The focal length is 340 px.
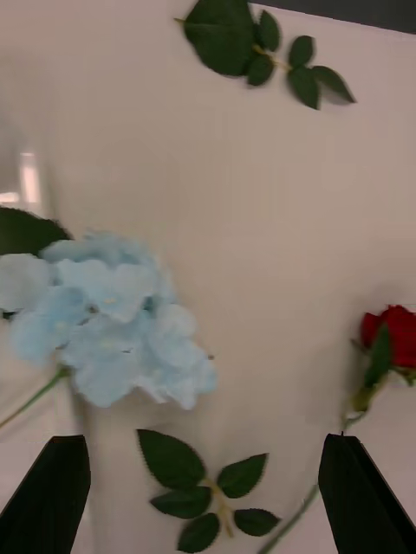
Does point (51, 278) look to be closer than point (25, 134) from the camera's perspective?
Yes

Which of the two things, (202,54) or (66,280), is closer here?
(66,280)

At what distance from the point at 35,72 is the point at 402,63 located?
0.483 meters

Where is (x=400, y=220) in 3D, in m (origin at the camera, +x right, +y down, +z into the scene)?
(0.258, -0.076, 0.447)

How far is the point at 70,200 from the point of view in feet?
1.025

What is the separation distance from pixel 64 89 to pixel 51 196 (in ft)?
0.350

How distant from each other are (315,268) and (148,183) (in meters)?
0.210

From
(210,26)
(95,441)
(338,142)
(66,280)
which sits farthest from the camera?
(338,142)

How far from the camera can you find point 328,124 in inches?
16.65

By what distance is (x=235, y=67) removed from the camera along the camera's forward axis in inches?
14.86

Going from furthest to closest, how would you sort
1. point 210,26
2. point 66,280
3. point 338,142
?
point 338,142 → point 210,26 → point 66,280

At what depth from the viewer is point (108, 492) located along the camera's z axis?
0.977 ft

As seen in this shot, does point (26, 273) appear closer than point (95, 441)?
Yes

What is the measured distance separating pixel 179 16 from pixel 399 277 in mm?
406

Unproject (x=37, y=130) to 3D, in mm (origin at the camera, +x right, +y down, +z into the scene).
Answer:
(-154, -135, 308)

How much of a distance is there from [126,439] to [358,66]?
53.2cm

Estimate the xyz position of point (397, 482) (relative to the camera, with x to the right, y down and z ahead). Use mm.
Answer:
(230, 248, 404)

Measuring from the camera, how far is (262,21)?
0.382 meters

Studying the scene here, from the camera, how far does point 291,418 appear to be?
365mm

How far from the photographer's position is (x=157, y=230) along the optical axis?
1.105 feet

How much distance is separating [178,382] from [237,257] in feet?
0.577

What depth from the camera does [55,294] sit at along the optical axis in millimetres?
196

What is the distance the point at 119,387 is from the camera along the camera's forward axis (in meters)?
0.194
